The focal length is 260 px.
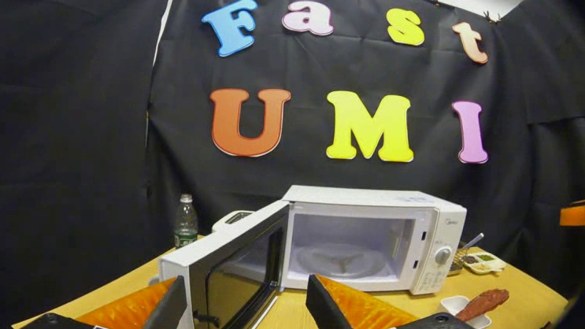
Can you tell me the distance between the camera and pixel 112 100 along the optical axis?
2.208ft

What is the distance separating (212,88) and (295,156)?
1.428 ft

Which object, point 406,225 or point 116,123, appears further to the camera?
point 116,123

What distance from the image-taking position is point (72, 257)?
52.1 cm

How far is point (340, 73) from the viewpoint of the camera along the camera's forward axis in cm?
91.6

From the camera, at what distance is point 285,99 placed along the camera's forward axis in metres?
0.908

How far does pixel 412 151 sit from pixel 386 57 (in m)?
0.438

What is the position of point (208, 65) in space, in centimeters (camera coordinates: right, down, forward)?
(-32.5, -45.7, 90.2)

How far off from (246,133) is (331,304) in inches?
33.02

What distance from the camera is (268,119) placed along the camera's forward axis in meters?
0.900

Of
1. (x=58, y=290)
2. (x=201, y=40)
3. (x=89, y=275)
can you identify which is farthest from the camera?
(x=201, y=40)

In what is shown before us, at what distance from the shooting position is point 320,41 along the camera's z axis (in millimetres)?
922

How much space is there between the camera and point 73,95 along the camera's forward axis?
1.749 feet

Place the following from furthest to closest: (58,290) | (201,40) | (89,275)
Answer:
(201,40) → (89,275) → (58,290)

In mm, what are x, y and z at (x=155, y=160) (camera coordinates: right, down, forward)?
(-515, -21, 851)

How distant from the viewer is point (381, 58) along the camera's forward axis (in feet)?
2.961

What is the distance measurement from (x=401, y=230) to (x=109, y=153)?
90.4cm

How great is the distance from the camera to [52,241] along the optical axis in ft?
1.528

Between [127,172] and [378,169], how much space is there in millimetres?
896

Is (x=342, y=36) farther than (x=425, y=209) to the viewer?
Yes

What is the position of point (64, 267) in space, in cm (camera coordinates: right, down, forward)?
(-70.8, 38.0, 48.8)

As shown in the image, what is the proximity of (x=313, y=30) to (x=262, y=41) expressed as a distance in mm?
225

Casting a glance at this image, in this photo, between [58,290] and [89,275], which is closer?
[58,290]
